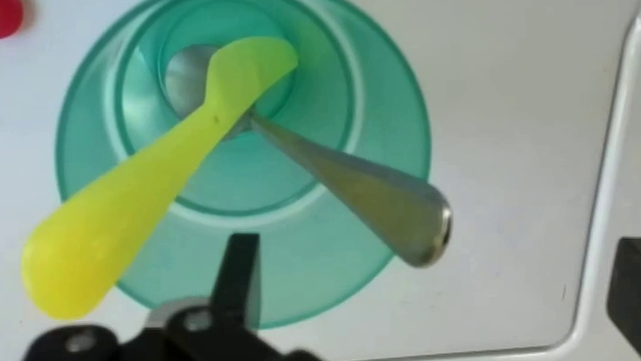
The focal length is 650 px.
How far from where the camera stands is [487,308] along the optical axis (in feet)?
1.13

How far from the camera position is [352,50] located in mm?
286

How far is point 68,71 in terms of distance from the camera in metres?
0.27

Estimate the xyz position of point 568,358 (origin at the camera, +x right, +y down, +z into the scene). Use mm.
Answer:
(137, 99, 365)

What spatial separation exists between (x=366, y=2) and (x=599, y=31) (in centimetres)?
11.4

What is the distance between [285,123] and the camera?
0.955 feet

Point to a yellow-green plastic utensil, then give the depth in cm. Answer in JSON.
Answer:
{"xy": [143, 176], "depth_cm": 16.2}

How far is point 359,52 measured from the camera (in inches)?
11.31

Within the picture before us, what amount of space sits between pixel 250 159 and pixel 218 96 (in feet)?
0.27

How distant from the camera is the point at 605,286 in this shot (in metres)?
0.36

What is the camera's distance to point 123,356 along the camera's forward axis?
111 millimetres

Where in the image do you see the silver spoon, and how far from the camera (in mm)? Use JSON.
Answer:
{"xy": [358, 185], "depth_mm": 172}

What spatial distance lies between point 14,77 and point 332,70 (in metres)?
0.13

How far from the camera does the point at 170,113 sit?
0.28m

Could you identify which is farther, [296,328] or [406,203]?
[296,328]

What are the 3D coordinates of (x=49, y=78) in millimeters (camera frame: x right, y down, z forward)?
(-112, -42, 269)

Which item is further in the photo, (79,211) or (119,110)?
(119,110)

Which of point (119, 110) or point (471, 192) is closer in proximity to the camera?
point (119, 110)

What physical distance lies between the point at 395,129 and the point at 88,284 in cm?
18.8
